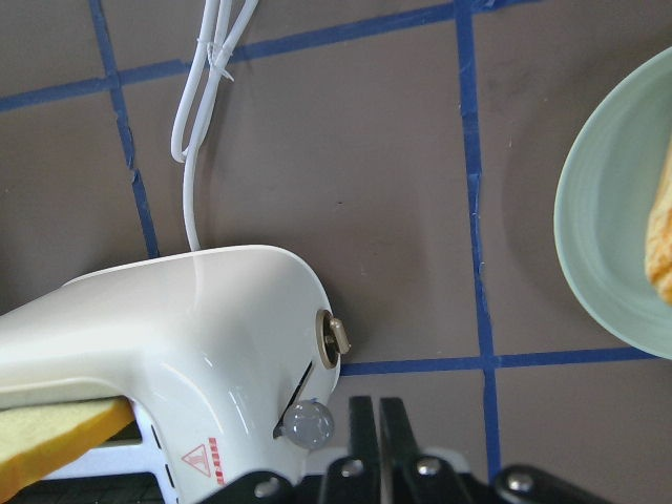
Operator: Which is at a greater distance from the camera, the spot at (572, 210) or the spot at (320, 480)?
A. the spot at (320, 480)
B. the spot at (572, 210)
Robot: B
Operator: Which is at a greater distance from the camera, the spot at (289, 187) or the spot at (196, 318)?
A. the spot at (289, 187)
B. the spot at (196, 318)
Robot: A
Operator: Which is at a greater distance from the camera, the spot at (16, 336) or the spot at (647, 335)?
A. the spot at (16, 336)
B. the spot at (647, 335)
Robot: B
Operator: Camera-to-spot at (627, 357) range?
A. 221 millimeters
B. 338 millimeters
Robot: B
